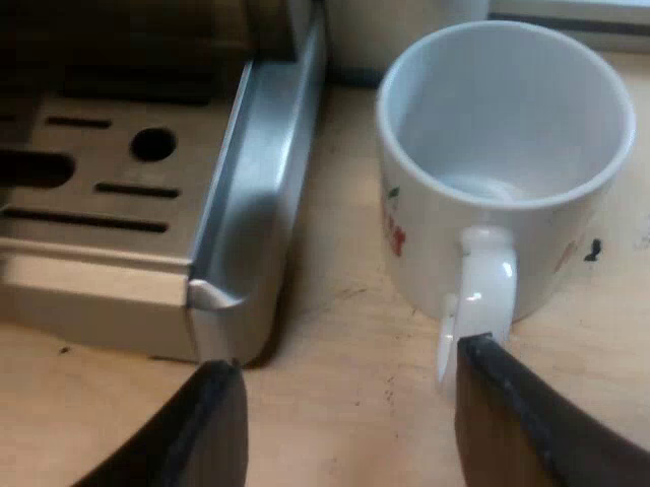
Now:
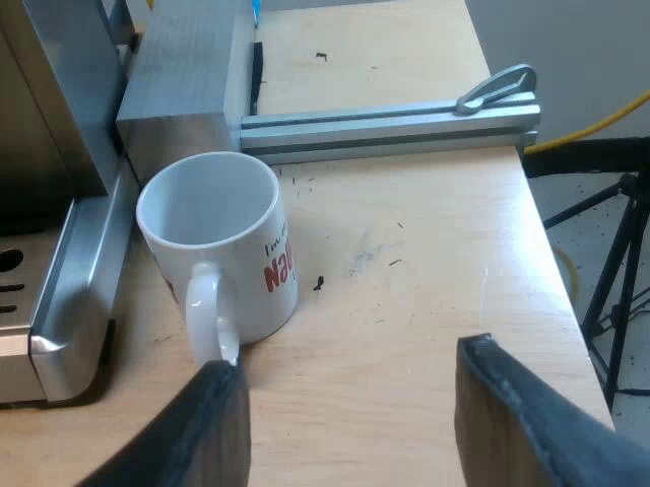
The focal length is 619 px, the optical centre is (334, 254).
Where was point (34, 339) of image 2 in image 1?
[195, 284]
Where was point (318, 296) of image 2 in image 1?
[592, 273]
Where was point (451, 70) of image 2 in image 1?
out of view
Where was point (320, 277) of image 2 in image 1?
[595, 241]
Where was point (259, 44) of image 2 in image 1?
out of view
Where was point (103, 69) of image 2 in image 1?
out of view
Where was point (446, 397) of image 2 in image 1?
out of view
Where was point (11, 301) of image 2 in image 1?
[160, 215]
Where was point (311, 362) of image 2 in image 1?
[582, 382]
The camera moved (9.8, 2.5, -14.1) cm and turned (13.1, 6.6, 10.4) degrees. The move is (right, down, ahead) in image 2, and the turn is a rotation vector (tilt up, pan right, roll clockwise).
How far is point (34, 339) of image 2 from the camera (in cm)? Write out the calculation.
Match in image 1: (195, 284)
Lens distortion: small
Corrected for the turn = (195, 284) rotated by (-13.1, -6.6, -10.4) degrees = (132, 467)
Parallax in y = 467 − 339 = 128 px
Pixels from centre = 467 − 254 = 213 px
Depth = (focal length × move down − pixels from centre × move ahead) / parallax = (619 × 2.5 − 213 × (-14.1)) / 128 = (1547.5 − (-3003.3)) / 128 = 4550.8 / 128 = 35.6 cm
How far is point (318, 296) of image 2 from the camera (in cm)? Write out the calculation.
Match in image 1: (592, 273)
Lens distortion: small
Corrected for the turn = (592, 273) rotated by (-13.1, -6.6, -10.4) degrees = (529, 373)
Parallax in x = 529 − 318 = 211 px
Pixels from centre = 529 − 334 = 195 px
Depth = (focal length × move right − pixels from centre × move ahead) / parallax = (619 × 9.8 − 195 × (-14.1)) / 211 = (6066.2 − (-2749.5)) / 211 = 8815.7 / 211 = 41.8 cm
